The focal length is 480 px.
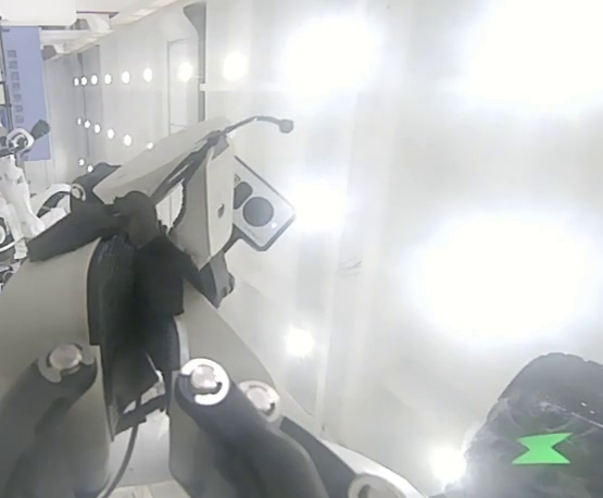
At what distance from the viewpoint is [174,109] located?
29.869 ft

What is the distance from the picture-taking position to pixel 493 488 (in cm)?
58.0

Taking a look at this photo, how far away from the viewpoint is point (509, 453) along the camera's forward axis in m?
0.59

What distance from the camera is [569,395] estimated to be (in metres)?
0.61

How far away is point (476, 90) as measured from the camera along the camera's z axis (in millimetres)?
6476

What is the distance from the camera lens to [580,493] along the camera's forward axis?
55.7 cm

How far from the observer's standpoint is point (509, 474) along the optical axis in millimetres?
578
